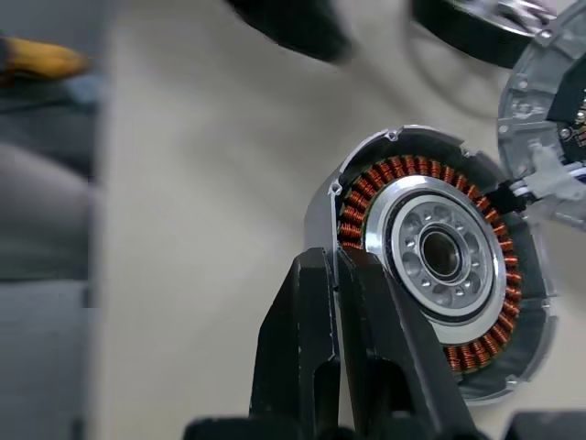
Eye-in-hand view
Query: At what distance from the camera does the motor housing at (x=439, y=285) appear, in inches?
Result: 4.5
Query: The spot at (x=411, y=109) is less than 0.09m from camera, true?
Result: nope
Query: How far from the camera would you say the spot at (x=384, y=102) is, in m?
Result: 0.186
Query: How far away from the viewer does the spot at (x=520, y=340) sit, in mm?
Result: 122
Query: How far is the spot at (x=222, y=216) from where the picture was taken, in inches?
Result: 5.8
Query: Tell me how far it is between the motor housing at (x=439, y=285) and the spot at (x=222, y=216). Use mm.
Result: 84
